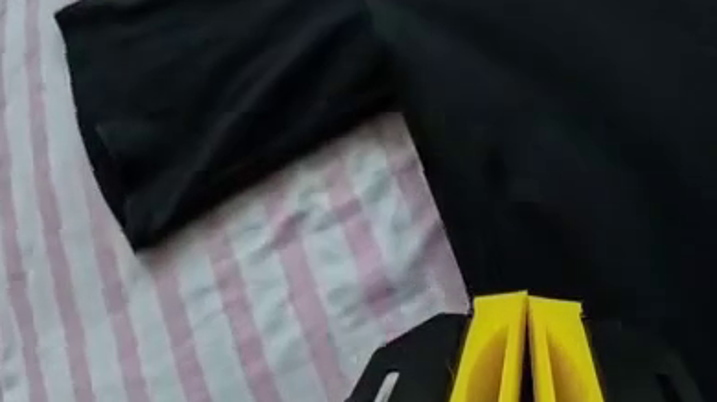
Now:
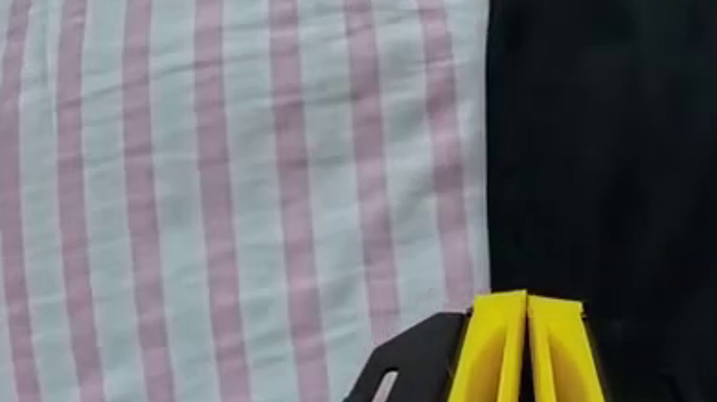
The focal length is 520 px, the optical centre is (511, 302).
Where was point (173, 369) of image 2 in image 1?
out of view
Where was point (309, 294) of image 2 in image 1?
out of view
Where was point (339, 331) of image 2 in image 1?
out of view
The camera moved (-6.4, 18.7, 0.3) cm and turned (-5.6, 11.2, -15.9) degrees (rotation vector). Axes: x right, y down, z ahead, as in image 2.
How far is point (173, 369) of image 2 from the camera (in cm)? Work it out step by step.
In image 1: out of view, so can't triangulate
Depth ≈ 23.8 cm
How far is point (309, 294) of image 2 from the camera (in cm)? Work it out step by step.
In image 1: out of view, so can't triangulate
Depth ≈ 26.0 cm
